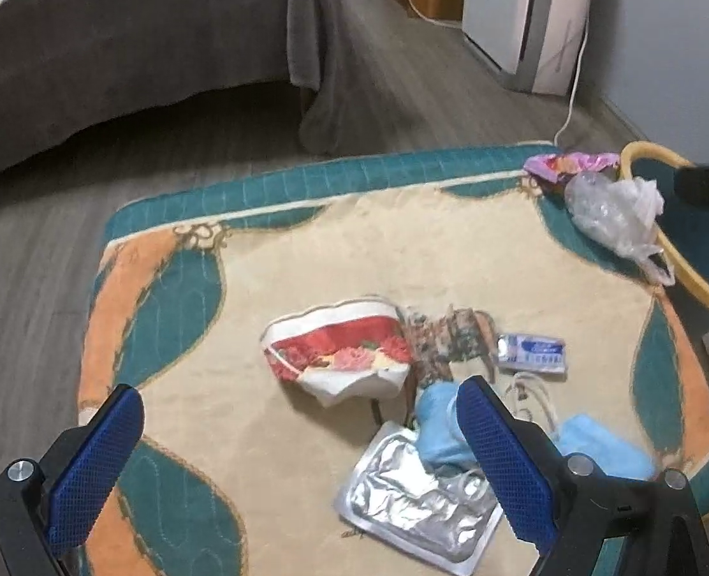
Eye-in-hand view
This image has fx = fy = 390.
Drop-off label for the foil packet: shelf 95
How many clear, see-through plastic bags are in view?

There is one clear plastic bag.

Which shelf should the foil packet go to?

Shelf 95

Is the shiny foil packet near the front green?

No, it's silver.

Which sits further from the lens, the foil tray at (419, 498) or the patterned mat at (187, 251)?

The patterned mat

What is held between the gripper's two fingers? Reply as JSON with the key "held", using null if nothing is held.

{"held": null}

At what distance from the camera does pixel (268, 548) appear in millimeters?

About 192 mm

